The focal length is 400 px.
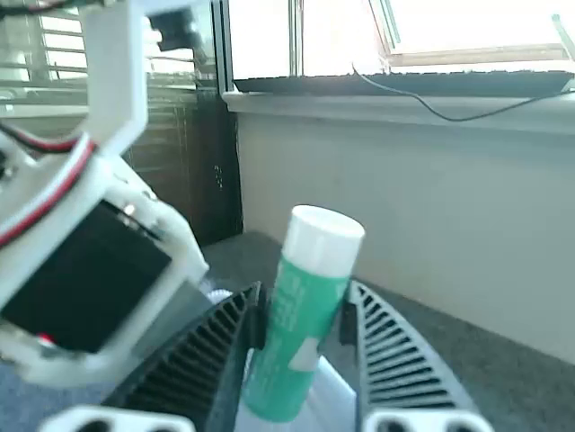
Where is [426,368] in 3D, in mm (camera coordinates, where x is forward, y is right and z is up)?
(90, 28, -34)

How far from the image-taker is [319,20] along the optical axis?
2.702 ft

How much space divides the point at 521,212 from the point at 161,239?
41.0 centimetres

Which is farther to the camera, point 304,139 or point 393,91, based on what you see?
point 304,139

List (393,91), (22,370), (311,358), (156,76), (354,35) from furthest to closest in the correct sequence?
(354,35) → (156,76) → (393,91) → (311,358) → (22,370)

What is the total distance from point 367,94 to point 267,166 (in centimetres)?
26.9

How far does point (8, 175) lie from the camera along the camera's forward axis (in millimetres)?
101

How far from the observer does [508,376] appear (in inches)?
16.16

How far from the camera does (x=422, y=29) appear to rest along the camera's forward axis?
0.837m

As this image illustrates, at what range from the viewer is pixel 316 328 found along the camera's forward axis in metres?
0.116

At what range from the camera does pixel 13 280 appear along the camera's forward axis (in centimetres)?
8.6

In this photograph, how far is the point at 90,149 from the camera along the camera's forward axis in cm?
10.1

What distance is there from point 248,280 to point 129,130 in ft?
1.723

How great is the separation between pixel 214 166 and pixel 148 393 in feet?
2.209

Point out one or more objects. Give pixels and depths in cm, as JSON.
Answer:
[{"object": "glue stick", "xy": [301, 334], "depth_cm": 11.6}]

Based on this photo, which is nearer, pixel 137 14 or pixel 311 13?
pixel 137 14

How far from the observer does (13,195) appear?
0.310 ft

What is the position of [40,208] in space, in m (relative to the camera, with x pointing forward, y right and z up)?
(0.087, -0.055, 0.002)
